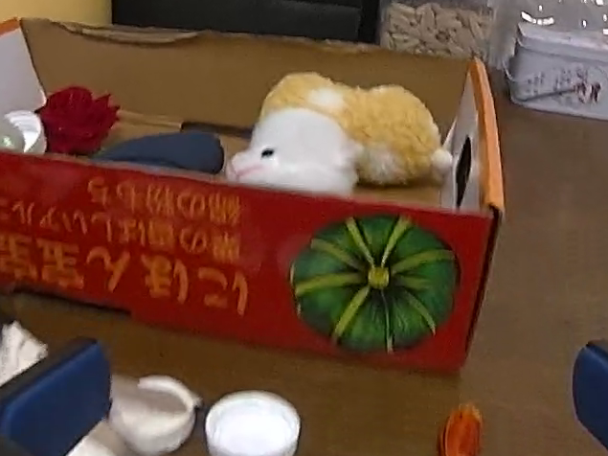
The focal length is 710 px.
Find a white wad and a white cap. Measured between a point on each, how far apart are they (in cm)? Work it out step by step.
White wad: pixel (143, 430), depth ≈ 20.9 cm
White cap: pixel (253, 432), depth ≈ 21.4 cm
Difference across the image ≈ 3.5 cm
Depth difference = 21.4 − 20.9 = 0.5 cm
Distance = √(difference across the image² + depth difference²) = √(3.5² + 0.5²) = 3.5 cm
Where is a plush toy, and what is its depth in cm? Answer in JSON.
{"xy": [352, 128], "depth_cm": 38.2}
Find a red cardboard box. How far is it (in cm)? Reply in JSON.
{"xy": [191, 243], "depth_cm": 25.3}
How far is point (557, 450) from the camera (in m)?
0.226
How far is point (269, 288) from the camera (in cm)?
25.6
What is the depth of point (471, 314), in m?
0.249
